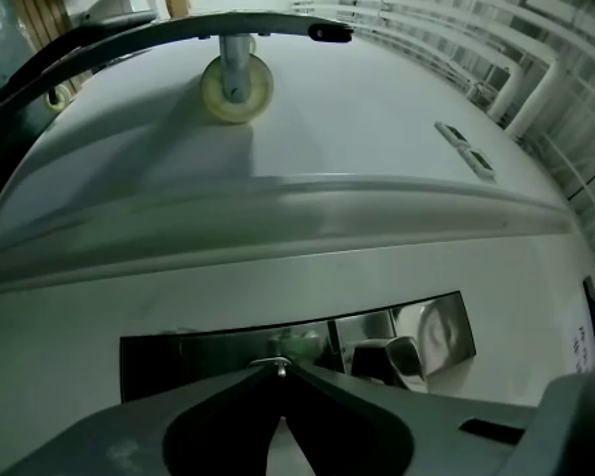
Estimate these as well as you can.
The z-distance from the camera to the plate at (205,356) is 0.115 m.
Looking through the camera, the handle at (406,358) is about 0.092 m away.
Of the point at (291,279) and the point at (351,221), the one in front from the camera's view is the point at (291,279).
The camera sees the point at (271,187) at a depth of 0.229 m.
